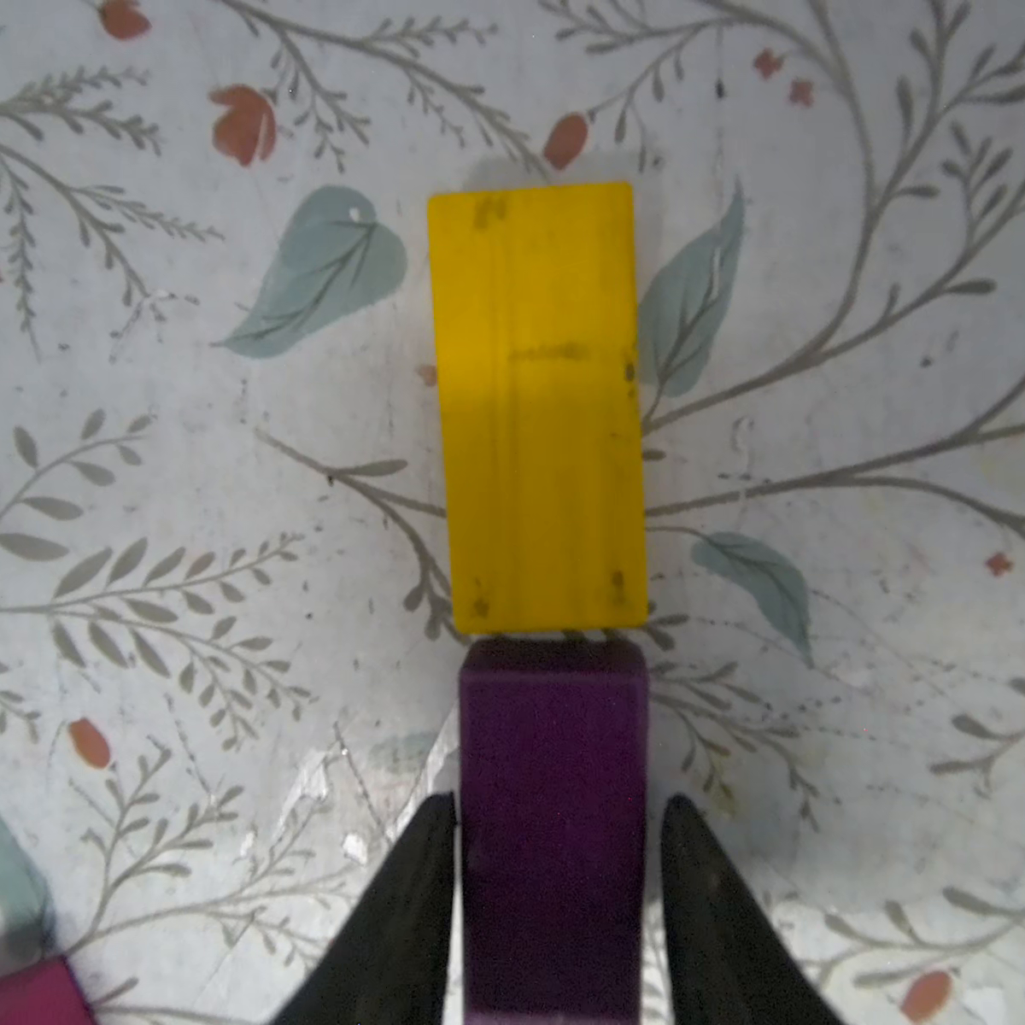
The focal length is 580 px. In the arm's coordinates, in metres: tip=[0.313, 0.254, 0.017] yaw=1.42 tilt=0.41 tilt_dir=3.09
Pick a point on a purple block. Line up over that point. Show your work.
Purple block: pixel (552, 817)
Spot straight below the gripper: (565, 830)
Error right in the picture: about -0.002 m
Error up in the picture: about 0.007 m
Picture right, in the arm's axes = (cos(yaw), sin(yaw)) = (cos(1.42), sin(1.42)) = (0.150, 0.989)
Picture up, in the arm's axes = (-sin(yaw), cos(yaw)) = (-0.989, 0.150)
Move = error right * picture right + error up * picture up = -0.002 * (0.150, 0.989) + 0.007 * (-0.989, 0.150) = (-0.007, -0.001) m
New position = tip + move = (0.313, 0.254) + (-0.007, -0.001) = (0.306, 0.253) m
Distance to move = sqrt((-0.007)^2 + (-0.001)^2) = 0.007 m
Already lined up (within 0.02 m)? 0.007 < 0.02, so yes
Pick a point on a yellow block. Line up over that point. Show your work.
Yellow block: pixel (541, 407)
Spot straight below the gripper: (565, 830)
Error right in the picture: about -0.004 m
Error up in the picture: about 0.064 m
Picture right, in the arm's axes = (cos(yaw), sin(yaw)) = (cos(1.42), sin(1.42)) = (0.150, 0.989)
Picture up, in the arm's axes = (-sin(yaw), cos(yaw)) = (-0.989, 0.150)
Move = error right * picture right + error up * picture up = -0.004 * (0.150, 0.989) + 0.064 * (-0.989, 0.150) = (-0.064, 0.006) m
New position = tip + move = (0.313, 0.254) + (-0.064, 0.006) = (0.249, 0.260) m
Distance to move = sqrt((-0.064)^2 + 0.006^2) = 0.064 m
Already lined up (within 0.02 m)? 0.064 >= 0.02, so no
